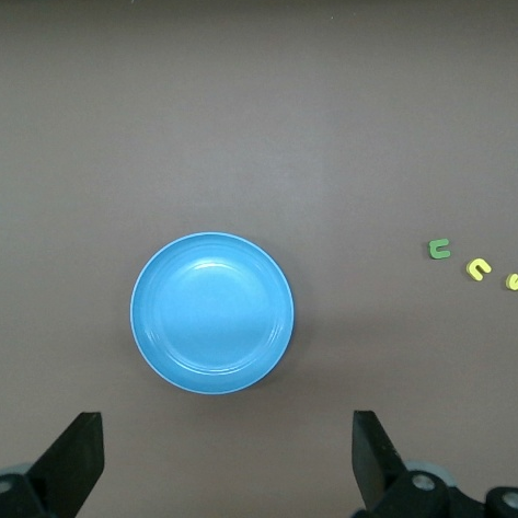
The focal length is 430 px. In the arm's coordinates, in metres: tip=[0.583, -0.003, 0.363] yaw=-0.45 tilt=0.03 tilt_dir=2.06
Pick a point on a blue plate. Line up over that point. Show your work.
Blue plate: pixel (213, 313)
Spot straight below the gripper: (255, 289)
Offset right in the picture: about -0.054 m
Offset up in the picture: about -0.029 m
Picture right, in the arm's axes = (cos(yaw), sin(yaw)) = (cos(-0.45), sin(-0.45)) = (0.900, -0.435)
Picture up, in the arm's axes = (-sin(yaw), cos(yaw)) = (0.435, 0.900)
Move = offset right * picture right + offset up * picture up = -0.054 * (0.900, -0.435) + (-0.029) * (0.435, 0.900) = (-0.061, -0.003) m
New position = tip + move = (0.583, -0.003) + (-0.061, -0.003) = (0.522, -0.006) m
Length of the move = sqrt((-0.061)^2 + (-0.003)^2) = 0.061 m
Lined up before the move (within 0.02 m)? 0.061 >= 0.02, so no
